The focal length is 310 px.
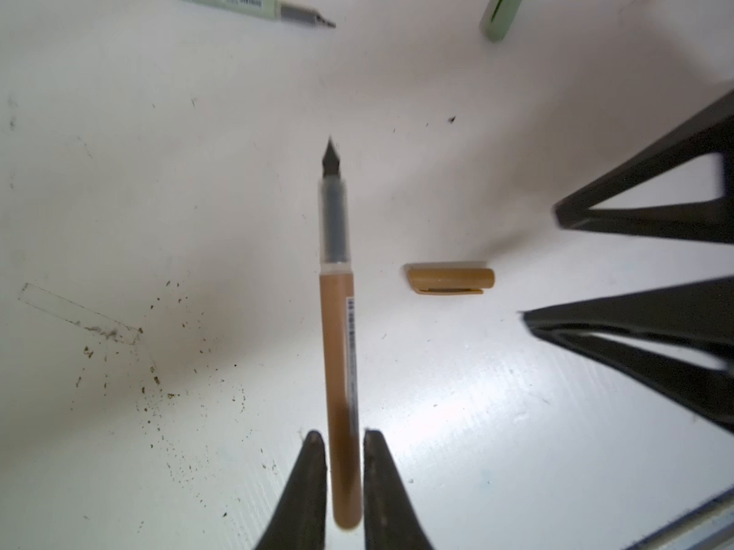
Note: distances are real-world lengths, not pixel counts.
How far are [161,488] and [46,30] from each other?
311 mm

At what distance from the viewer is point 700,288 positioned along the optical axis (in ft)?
0.386

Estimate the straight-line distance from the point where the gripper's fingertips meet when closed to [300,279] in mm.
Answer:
128

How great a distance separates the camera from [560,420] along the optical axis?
8.58 inches

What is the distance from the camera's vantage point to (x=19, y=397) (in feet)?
0.606

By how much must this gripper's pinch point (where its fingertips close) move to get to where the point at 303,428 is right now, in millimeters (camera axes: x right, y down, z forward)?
(-36, 45, 105)

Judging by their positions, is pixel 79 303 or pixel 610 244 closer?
pixel 79 303

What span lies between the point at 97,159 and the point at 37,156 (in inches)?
1.62

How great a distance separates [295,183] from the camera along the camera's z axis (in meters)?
0.212

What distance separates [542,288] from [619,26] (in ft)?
0.651

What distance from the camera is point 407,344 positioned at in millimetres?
211

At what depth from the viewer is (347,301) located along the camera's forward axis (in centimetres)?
8.5

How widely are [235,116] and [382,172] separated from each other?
4.40 inches

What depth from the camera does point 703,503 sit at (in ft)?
0.734

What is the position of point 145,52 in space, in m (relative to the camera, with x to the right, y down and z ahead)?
(-0.160, -0.150, 0.209)

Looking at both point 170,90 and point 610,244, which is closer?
point 170,90

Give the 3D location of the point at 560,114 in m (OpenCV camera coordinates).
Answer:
(0.141, -0.111, 0.235)

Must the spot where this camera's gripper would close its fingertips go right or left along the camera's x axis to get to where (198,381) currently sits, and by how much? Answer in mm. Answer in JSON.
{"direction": "left", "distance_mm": 106}

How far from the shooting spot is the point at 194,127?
208 millimetres

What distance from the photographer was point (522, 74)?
0.769 ft

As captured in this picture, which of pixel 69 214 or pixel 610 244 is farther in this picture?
pixel 610 244

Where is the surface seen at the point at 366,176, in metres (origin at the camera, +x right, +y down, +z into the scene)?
(-0.001, -0.065, 0.217)

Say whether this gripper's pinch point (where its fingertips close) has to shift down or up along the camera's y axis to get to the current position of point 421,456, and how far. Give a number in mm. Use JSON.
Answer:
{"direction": "down", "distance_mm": 63}

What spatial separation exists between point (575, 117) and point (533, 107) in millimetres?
32

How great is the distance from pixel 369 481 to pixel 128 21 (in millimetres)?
311
